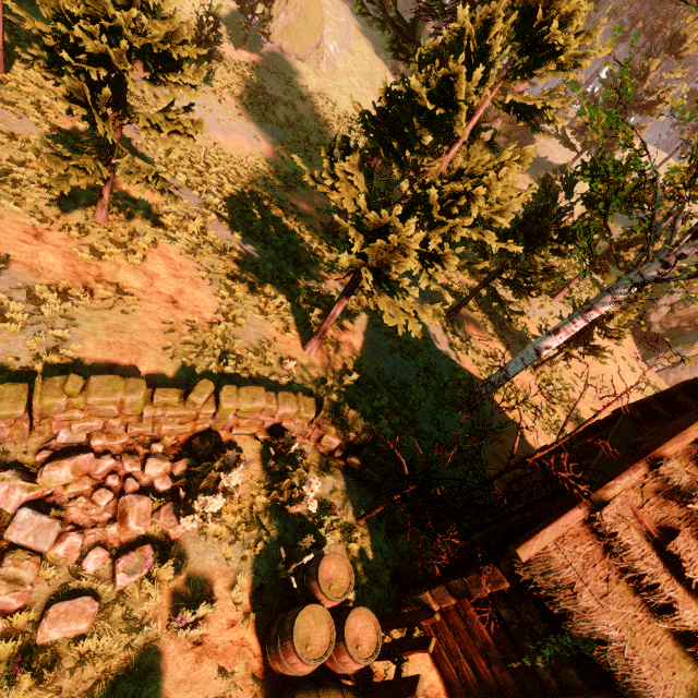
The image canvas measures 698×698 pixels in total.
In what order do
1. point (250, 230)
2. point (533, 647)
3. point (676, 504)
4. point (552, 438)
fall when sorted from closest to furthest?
point (676, 504), point (533, 647), point (250, 230), point (552, 438)

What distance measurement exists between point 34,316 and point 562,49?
10.2m

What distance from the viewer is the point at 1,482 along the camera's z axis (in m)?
4.48

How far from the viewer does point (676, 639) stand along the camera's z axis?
13.2 feet

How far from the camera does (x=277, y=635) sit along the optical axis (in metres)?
4.67

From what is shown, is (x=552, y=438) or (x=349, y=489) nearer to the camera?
(x=349, y=489)

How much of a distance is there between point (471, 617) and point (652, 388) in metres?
27.3

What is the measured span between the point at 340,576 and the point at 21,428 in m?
5.04

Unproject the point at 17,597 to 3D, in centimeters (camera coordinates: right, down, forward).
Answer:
(-372, 279, 392)

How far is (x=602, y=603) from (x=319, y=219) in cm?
1955

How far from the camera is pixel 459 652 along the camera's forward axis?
590 cm

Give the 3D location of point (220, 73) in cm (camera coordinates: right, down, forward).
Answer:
(-858, -1843, 2336)

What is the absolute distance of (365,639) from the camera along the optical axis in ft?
16.2

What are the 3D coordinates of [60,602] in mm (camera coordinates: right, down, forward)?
(-3419, 3006, 4137)

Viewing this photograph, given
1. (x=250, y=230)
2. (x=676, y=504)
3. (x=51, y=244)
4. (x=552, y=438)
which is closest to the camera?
(x=676, y=504)

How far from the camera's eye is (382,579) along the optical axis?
21.8 feet

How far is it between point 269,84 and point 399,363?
1145 inches

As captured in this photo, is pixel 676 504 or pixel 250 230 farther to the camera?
pixel 250 230

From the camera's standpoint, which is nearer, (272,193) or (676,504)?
(676,504)

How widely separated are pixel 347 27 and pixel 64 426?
5184 centimetres

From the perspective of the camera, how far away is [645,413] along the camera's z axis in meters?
9.83

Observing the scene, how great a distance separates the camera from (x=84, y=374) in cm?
607

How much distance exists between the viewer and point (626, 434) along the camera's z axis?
8.54m
